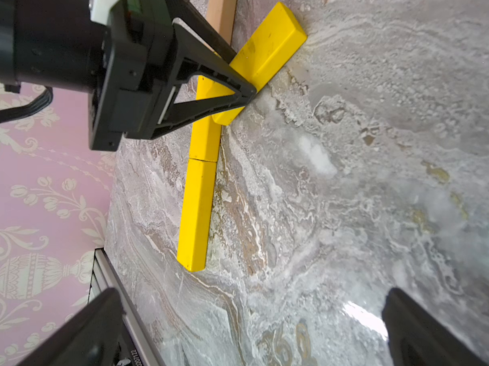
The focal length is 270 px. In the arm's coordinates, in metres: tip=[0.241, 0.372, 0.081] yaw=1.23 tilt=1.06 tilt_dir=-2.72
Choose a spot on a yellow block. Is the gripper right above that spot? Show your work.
Yellow block: at (202, 171)
Spot straight below the gripper: (356, 278)
Offset right in the image ≈ -0.130 m
Offset up in the image ≈ 0.063 m
Image right, in the arm's axes = (cos(yaw), sin(yaw)) = (cos(1.23), sin(1.23)) = (0.334, 0.942)
Image up, in the arm's axes = (-sin(yaw), cos(yaw)) = (-0.942, 0.334)
Move = offset right × image right + offset up × image up = -0.130 × (0.334, 0.942) + 0.063 × (-0.942, 0.334) = (-0.103, -0.101) m
New position = tip + move = (0.241, 0.372) + (-0.103, -0.101) = (0.138, 0.271) m
Distance to move = √((-0.103)² + (-0.101)²) = 0.144 m
Lined up (within 0.02 m)? 0.144 ≥ 0.02, so no
